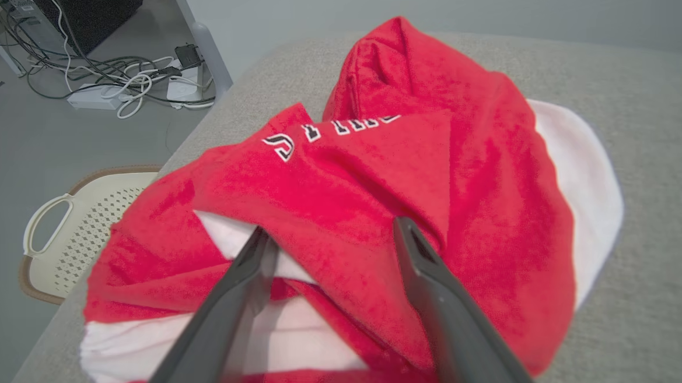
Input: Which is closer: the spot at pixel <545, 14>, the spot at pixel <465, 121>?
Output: spot at pixel <465, 121>
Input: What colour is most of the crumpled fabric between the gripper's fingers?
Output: Most of the crumpled fabric is bright red.
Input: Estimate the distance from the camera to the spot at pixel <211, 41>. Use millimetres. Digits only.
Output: 637
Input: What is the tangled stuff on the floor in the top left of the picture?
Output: It is a tangle of black and white electrical cables.
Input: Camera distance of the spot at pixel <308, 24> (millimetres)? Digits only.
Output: 546
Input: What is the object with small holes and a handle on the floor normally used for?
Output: Holding or carrying things such as laundry
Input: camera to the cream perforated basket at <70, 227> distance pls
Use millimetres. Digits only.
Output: 488
